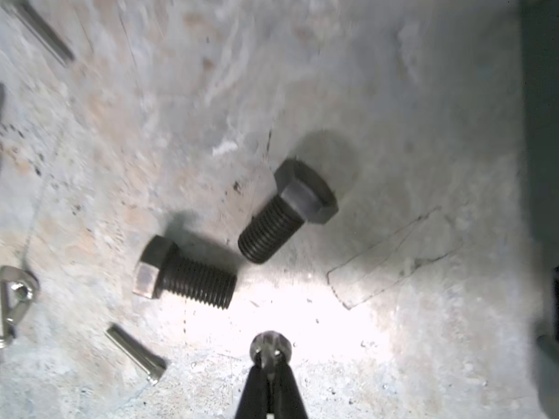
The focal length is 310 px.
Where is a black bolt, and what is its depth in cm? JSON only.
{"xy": [165, 270], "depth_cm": 12.8}
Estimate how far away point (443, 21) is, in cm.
11.5
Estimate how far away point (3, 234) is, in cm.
15.8
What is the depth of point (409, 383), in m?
0.139
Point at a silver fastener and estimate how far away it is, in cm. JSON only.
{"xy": [144, 358], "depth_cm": 15.6}
